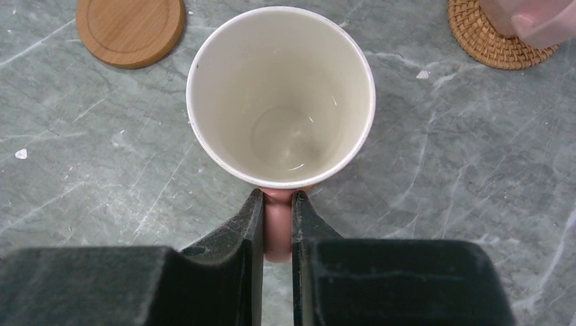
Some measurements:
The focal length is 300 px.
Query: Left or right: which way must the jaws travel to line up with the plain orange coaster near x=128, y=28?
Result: left
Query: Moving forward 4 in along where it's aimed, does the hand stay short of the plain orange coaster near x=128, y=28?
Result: Yes.
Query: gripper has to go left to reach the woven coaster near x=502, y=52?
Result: No.
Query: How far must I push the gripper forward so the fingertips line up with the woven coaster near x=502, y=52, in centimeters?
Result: 13.7 cm or so.
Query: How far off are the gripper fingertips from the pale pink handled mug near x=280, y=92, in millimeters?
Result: 76 mm from the fingertips.
